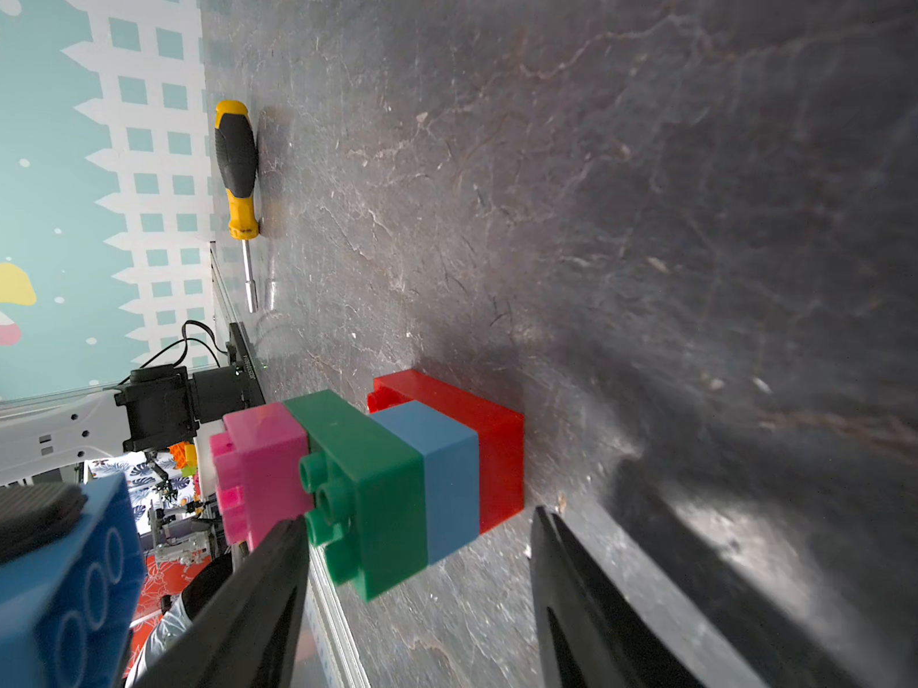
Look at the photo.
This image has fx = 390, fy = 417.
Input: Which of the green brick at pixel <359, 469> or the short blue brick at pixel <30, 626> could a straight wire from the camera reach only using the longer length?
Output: The green brick.
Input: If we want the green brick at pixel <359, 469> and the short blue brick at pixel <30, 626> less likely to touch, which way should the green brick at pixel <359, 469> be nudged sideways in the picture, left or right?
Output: Right.
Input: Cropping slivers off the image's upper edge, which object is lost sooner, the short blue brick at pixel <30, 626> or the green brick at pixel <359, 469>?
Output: The green brick.
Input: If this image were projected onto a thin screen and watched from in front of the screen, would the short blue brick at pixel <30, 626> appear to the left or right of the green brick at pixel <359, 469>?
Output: Left.
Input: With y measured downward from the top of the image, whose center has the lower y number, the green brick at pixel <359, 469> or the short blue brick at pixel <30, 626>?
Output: The green brick.
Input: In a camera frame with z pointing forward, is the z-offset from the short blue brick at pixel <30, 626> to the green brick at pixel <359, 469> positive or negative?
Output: Positive.
